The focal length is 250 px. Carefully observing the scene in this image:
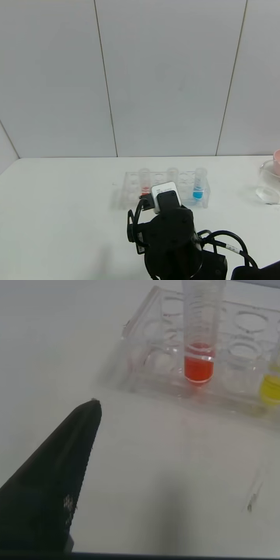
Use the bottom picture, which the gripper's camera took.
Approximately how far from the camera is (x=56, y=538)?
81mm

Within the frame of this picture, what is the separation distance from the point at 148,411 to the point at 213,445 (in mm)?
73

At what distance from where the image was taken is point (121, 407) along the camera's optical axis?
0.868ft

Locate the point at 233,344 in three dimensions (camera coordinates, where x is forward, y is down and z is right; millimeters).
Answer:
(300, -94, 115)

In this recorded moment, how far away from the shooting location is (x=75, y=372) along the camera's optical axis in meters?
0.300

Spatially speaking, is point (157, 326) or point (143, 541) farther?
point (157, 326)

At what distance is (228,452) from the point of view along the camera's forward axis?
221 mm

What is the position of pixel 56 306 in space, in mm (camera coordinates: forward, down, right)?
(382, -164, -118)

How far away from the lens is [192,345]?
0.216 m

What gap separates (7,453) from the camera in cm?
24.9

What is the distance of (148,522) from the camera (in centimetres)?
19.8

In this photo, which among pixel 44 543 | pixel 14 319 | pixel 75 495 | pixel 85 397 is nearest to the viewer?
pixel 44 543

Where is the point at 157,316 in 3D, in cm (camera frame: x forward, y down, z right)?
(34.7, -14.1, 2.5)

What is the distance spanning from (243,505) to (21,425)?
0.724 ft

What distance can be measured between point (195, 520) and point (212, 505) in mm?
18

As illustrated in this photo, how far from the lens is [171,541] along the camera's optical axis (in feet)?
0.616

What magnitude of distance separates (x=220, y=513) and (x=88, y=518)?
0.345 feet

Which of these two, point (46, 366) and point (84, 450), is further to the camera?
point (46, 366)

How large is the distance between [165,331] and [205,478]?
203mm

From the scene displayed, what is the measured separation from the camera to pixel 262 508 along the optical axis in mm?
191

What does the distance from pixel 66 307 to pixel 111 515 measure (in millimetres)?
304

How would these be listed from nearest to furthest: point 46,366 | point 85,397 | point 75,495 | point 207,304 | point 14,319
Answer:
point 75,495 < point 207,304 < point 85,397 < point 46,366 < point 14,319

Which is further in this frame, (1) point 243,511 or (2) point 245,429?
(2) point 245,429
